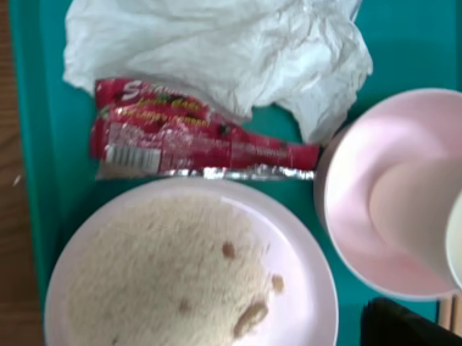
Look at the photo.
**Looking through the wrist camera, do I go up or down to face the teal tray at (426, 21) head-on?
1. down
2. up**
2

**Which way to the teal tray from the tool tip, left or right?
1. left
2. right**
2

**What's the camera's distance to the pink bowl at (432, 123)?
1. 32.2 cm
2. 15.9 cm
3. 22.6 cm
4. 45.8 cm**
3

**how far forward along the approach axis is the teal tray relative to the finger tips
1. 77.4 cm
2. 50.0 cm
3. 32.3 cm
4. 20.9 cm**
4

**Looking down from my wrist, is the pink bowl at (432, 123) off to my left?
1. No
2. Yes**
1

